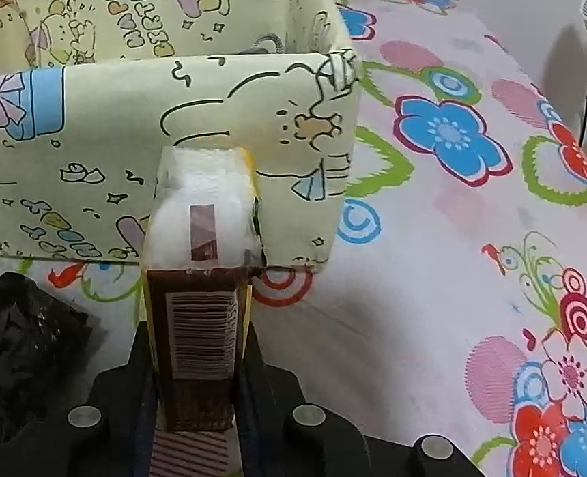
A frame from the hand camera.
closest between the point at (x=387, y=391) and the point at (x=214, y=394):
The point at (x=214, y=394)
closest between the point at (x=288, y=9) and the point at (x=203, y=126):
The point at (x=203, y=126)
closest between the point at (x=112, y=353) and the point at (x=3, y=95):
The point at (x=3, y=95)
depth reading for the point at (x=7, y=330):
11.9 cm
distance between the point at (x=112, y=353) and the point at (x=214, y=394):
7.3 cm
